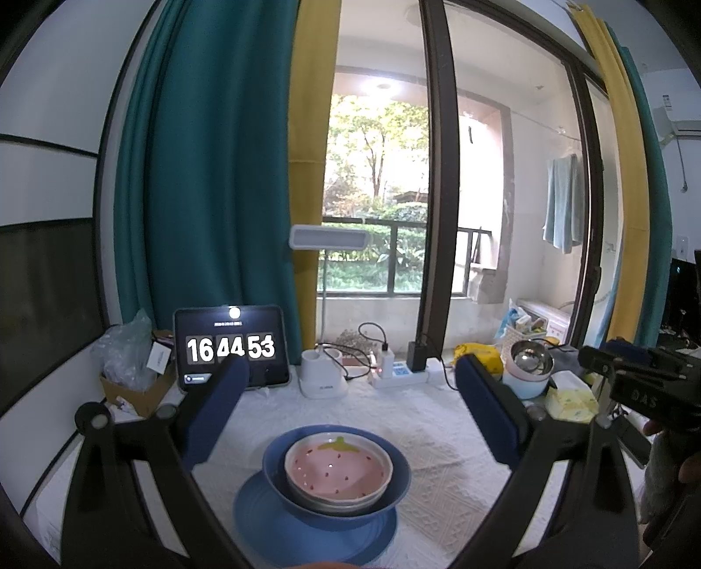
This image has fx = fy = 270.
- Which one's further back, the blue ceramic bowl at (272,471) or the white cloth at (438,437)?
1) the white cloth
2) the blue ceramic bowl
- 1)
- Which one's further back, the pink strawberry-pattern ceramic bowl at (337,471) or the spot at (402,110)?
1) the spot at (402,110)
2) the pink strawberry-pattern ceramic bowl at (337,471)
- 1)
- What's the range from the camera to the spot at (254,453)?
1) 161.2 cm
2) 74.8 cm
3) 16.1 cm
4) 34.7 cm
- 4)
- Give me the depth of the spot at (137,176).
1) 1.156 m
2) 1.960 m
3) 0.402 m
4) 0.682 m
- 3)
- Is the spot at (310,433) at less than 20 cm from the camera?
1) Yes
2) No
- 2)
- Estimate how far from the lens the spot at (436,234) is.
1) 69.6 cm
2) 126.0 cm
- 1)
